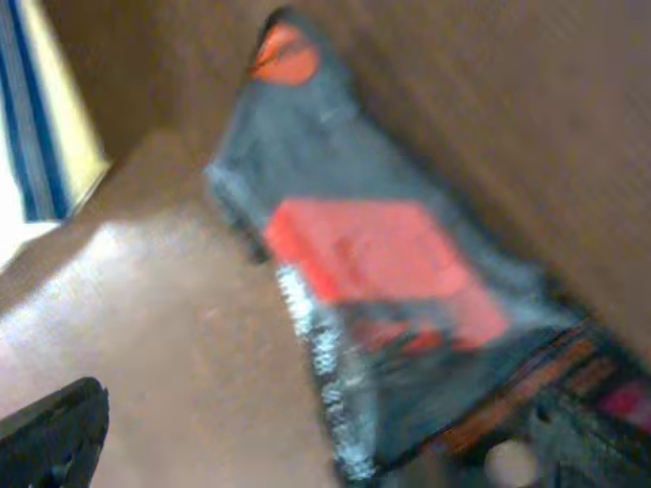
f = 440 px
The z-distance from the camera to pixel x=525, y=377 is 4in.
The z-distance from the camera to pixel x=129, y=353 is 6in.
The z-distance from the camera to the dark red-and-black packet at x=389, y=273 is 4in.
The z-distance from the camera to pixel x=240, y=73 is 6in.
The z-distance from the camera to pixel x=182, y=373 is 6in.
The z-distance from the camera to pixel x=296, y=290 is 4in.
